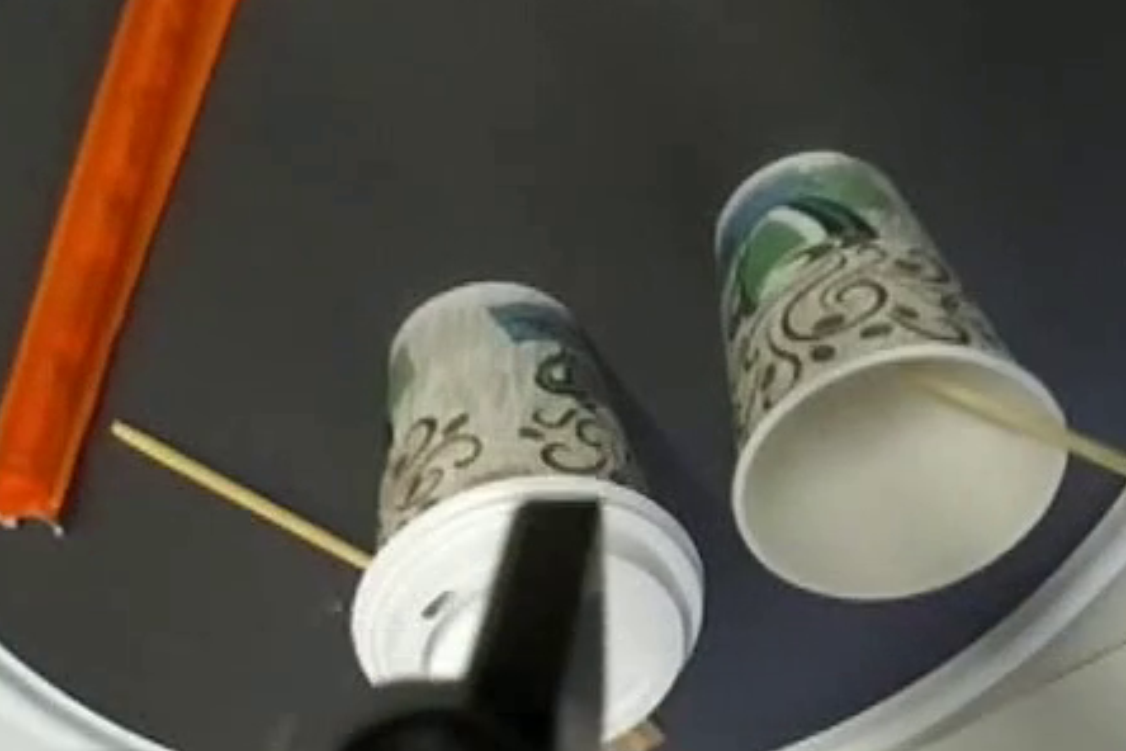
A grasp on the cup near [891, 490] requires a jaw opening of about 75 mm.
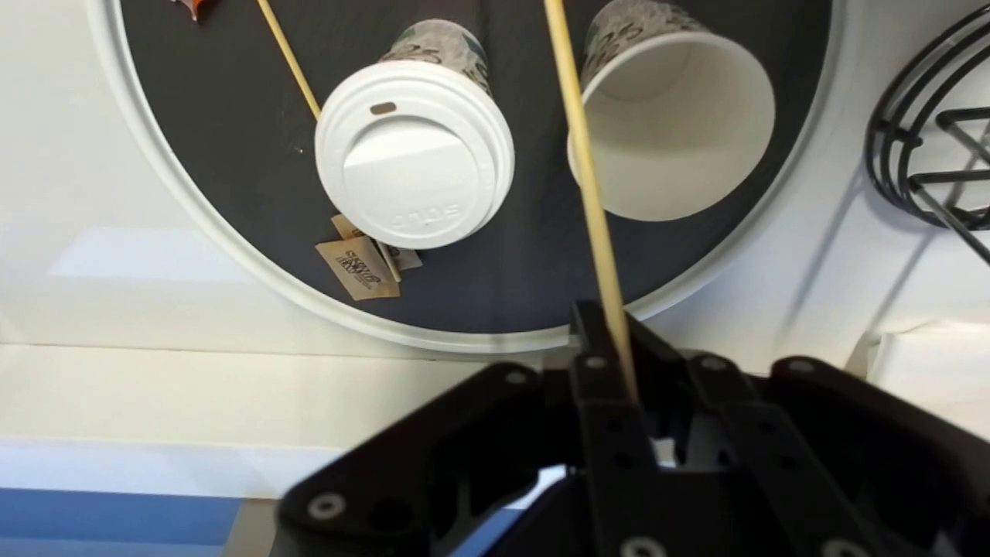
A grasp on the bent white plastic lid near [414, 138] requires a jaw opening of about 90 mm.
